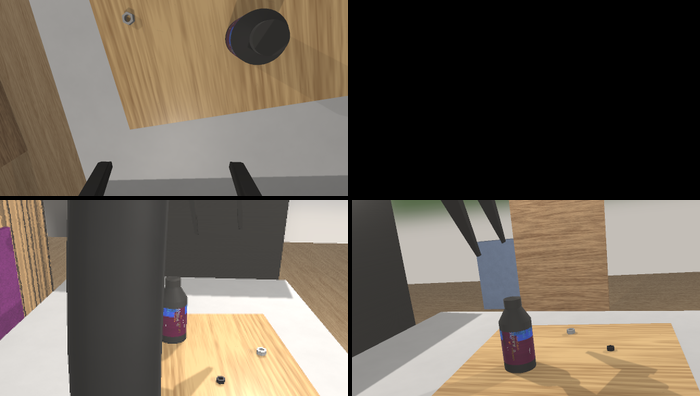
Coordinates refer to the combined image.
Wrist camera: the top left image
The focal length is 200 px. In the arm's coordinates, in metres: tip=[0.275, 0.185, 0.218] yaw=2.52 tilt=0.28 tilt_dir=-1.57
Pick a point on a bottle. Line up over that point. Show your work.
Bottle: at (259, 38)
Where the gripper would land: (192, 88)
Offset right in the image ≈ 0.063 m
Offset up in the image ≈ 0.080 m
Image right, in the arm's axes = (cos(yaw), sin(yaw)) = (cos(2.52), sin(2.52)) = (-0.813, 0.582)
Image up, in the arm's axes = (-sin(yaw), cos(yaw)) = (-0.582, -0.813)
Move = offset right · image right + offset up · image up = 0.063 · (-0.813, 0.582) + 0.080 · (-0.582, -0.813) = (-0.098, -0.028) m
New position = tip + move = (0.275, 0.185) + (-0.098, -0.028) = (0.177, 0.157) m
Distance to move = √((-0.098)² + (-0.028)²) = 0.102 m
Lined up before the move (within 0.02 m)? 0.102 ≥ 0.02, so no
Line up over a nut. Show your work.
Nut: at (131, 18)
Where the gripper would land: (192, 88)
Offset right in the image ≈ -0.092 m
Offset up in the image ≈ 0.105 m
Image right, in the arm's axes = (cos(yaw), sin(yaw)) = (cos(2.52), sin(2.52)) = (-0.813, 0.582)
Image up, in the arm's axes = (-sin(yaw), cos(yaw)) = (-0.582, -0.813)
Move = offset right · image right + offset up · image up = -0.092 · (-0.813, 0.582) + 0.105 · (-0.582, -0.813) = (0.014, -0.139) m
New position = tip + move = (0.275, 0.185) + (0.014, -0.139) = (0.289, 0.046) m
Distance to move = √(0.014² + (-0.139)²) = 0.140 m
Lined up before the move (within 0.02 m)? 0.140 ≥ 0.02, so no
